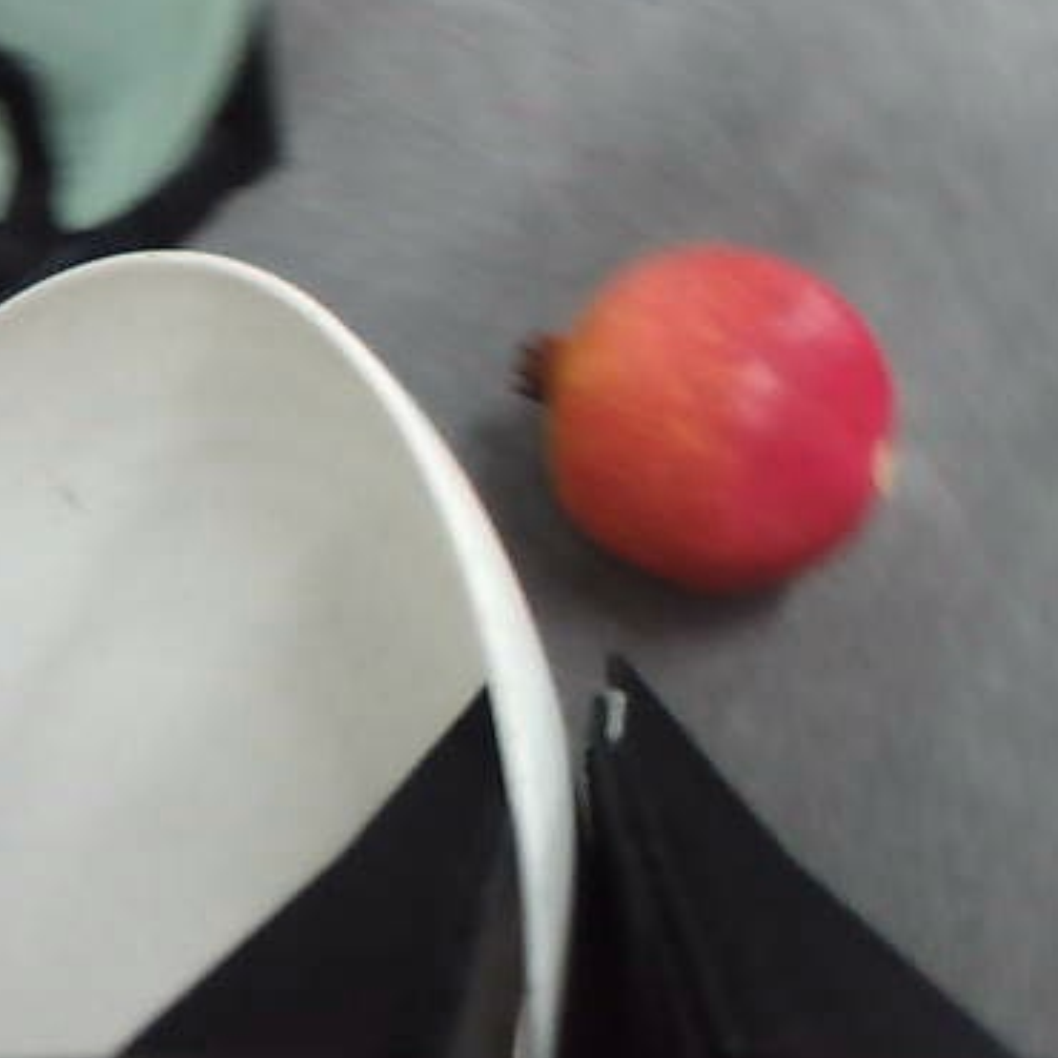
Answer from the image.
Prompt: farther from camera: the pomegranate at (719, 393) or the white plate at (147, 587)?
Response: The pomegranate is the farther one.

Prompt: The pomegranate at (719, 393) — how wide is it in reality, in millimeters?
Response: I'd estimate 77 mm.

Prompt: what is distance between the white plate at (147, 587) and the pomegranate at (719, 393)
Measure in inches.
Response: Roughly 4.7 in in a straight line.

